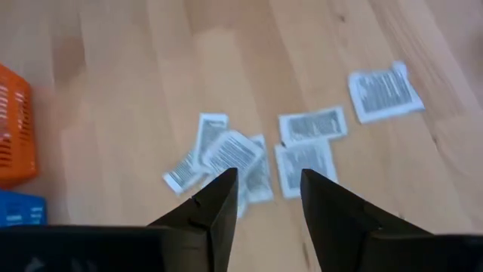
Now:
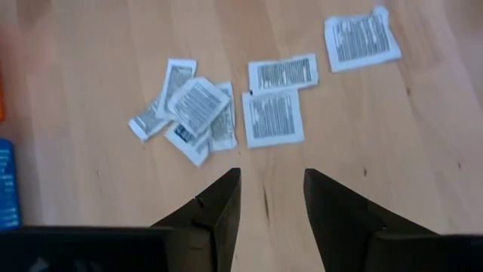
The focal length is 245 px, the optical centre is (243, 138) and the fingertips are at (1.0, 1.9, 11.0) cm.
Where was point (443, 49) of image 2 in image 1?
[463, 99]
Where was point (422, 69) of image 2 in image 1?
[445, 118]
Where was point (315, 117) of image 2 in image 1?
[349, 167]
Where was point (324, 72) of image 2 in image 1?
[352, 124]
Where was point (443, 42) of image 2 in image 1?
[462, 93]
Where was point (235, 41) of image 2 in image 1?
[264, 97]
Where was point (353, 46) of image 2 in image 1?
[377, 98]
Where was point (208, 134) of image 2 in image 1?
[244, 186]
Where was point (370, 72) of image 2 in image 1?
[396, 122]
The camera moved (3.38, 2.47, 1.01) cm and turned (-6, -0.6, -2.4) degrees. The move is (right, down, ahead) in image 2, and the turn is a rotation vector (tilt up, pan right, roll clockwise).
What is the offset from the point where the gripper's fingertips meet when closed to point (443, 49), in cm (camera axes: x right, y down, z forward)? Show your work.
In image 1: (463, 99)
Lens distortion: small
With the camera's turn undone = (463, 99) rotated by (6, 0.6, 2.4) degrees = (474, 81)
Disparity in y = 81 - 49 = 32 px
Pixels from centre = 81 - 138 = -57 px
Depth = (focal length * move down - pixels from centre * move ahead) / disparity = (245 * 2.47 - (-57) * 1.01) / 32 = (605.15 - (-57.57)) / 32 = 662.72 / 32 = 20.7 cm
Right of the camera ≈ 17.1 cm
Down from the camera ≈ -7.6 cm
From the fingertips = (right, down, depth) - fingertips = (17.1, -7.6, 20.7) - (1.0, 1.9, 11.0) = (16.1, -9.5, 9.7) cm
If I closed now, would that point be between the fingertips? no
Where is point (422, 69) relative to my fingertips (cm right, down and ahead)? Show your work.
In image 1: (445, 118)
Lens distortion: small
With the camera's turn undone = (445, 118) rotated by (6, 0.6, 2.4) degrees = (453, 100)
Disparity in x = 453 - 422 = 31 px
Pixels from centre = 453 - 243 = 210 px
Depth = (focal length * move right - pixels from centre * move ahead) / disparity = (245 * 3.38 - 210 * 1.01) / 31 = (828.1 - 212.1) / 31 = 616 / 31 = 19.9 cm
Right of the camera ≈ 14.7 cm
Down from the camera ≈ -5.7 cm
From the fingertips = (right, down, depth) - fingertips = (14.7, -5.7, 19.9) - (1.0, 1.9, 11.0) = (13.7, -7.6, 8.9) cm
If I closed now, would that point be between the fingertips? no
